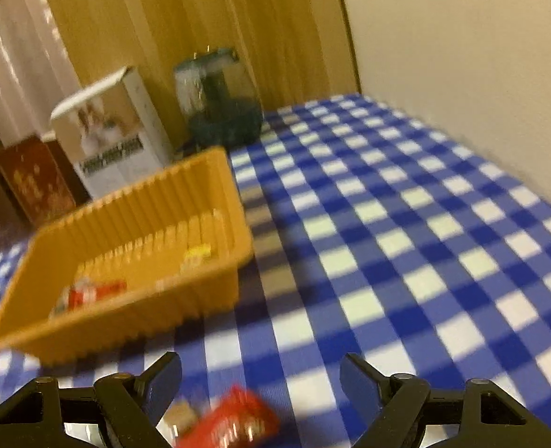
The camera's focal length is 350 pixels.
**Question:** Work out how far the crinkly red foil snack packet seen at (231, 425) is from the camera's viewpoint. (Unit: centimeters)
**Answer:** 17.0

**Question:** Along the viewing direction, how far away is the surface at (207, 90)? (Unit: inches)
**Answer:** 19.9

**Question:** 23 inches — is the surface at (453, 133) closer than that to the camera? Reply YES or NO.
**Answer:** YES

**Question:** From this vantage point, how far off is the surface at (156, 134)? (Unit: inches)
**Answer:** 21.5

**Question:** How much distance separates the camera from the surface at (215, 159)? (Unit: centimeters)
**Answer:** 38.6

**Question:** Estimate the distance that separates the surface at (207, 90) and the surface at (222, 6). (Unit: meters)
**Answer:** 0.194

